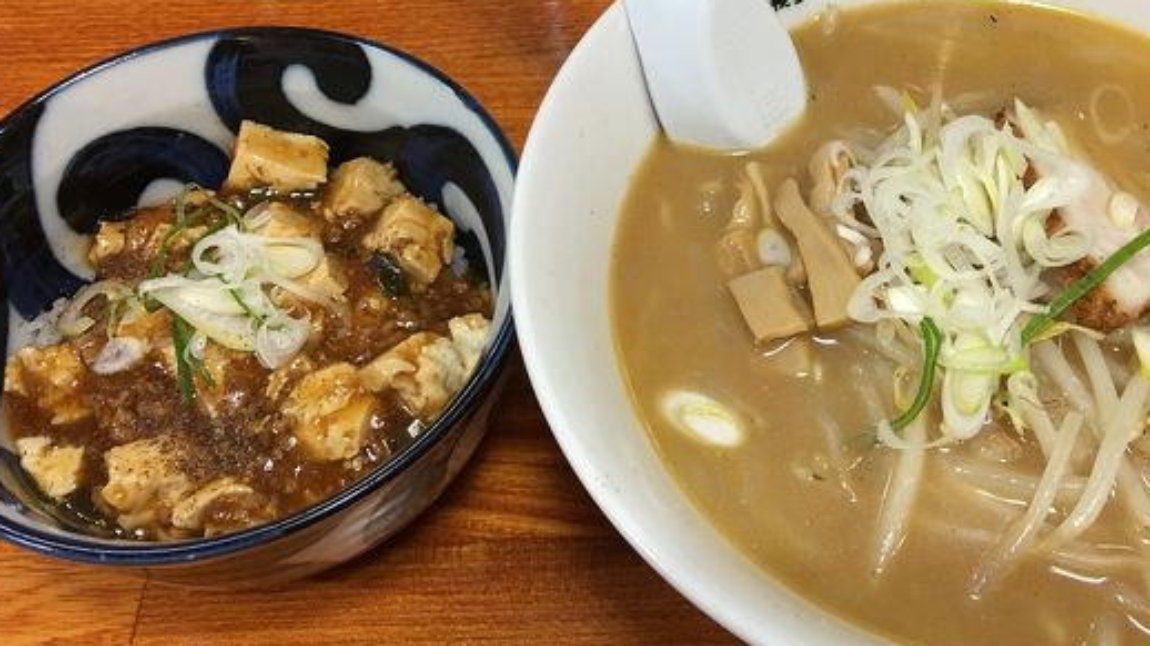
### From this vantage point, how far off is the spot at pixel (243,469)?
Approximately 39.4 centimetres

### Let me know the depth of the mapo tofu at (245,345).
Approximately 41.1 centimetres

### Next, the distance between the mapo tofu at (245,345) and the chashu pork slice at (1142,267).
Approximately 20.7 centimetres

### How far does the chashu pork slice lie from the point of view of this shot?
Approximately 39.8 centimetres

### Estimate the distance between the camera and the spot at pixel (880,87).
Approximately 45.3 centimetres

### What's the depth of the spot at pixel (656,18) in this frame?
Approximately 41.3 centimetres

